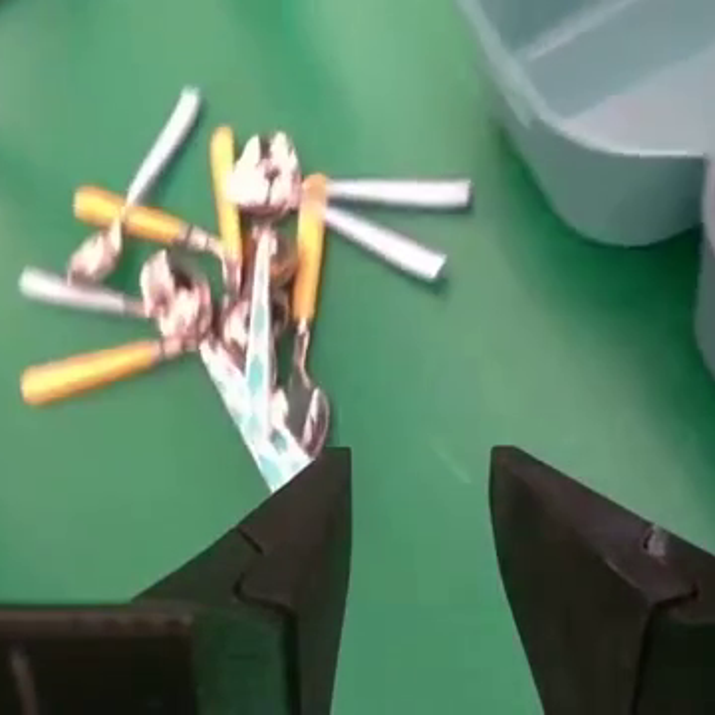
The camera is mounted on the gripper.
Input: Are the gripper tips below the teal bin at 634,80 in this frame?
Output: Yes.
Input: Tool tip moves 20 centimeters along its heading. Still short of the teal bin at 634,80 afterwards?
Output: yes
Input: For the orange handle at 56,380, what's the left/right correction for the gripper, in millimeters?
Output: Probably 205 millimeters to the left.
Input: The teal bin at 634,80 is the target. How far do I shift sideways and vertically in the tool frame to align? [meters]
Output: It's 0.144 meters to the right and 0.079 meters up in the gripper's frame.
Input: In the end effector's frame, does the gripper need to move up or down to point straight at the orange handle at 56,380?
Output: Move the gripper down.
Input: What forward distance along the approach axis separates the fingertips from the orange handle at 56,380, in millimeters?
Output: Something like 283 millimeters.
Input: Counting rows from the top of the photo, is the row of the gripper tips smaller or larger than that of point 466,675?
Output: The row number is smaller for the gripper tips.
